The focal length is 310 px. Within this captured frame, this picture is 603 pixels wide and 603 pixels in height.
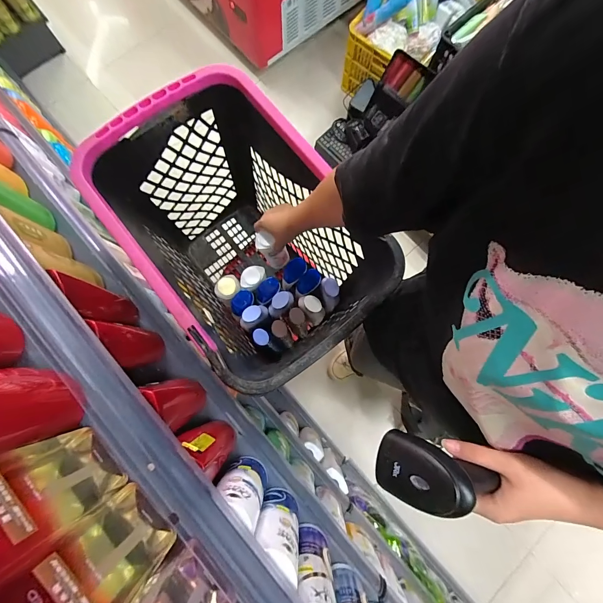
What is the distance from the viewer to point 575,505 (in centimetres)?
29.6

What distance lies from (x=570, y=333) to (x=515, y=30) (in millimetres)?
187

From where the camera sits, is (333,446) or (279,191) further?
(333,446)

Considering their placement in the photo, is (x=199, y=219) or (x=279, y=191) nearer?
(x=279, y=191)

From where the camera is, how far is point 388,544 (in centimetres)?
88.6

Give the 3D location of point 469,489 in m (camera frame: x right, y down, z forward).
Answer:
(0.157, 0.175, 0.292)

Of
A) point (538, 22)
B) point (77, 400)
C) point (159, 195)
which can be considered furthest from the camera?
point (159, 195)

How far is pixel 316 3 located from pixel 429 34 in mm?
561

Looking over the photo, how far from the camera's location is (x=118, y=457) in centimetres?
26.3

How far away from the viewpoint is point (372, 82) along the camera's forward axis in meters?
1.299

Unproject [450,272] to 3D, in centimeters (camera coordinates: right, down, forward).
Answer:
(14.6, -2.9, 30.9)

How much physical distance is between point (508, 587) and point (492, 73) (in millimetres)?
1768

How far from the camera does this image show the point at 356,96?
1.322m

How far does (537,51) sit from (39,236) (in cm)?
69.4

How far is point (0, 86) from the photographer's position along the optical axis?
1098mm

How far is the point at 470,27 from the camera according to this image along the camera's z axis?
1155mm

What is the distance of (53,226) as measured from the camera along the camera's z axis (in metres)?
0.612

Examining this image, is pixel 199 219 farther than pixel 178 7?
No

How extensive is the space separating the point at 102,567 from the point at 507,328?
0.338m

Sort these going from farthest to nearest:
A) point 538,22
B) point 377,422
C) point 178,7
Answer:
point 178,7 > point 377,422 > point 538,22

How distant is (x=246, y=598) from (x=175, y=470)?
0.374ft

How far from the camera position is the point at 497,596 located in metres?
1.188

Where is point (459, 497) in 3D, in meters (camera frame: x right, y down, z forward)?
(0.145, 0.180, 0.288)
